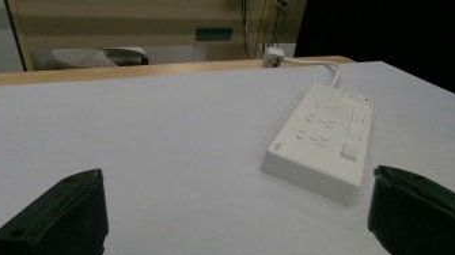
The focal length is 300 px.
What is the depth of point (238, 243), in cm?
21.5
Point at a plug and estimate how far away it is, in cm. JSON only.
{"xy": [273, 57], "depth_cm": 56.0}
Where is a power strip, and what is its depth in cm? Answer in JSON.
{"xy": [315, 156], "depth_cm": 27.2}
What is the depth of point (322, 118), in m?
0.34
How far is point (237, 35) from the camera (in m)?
1.61
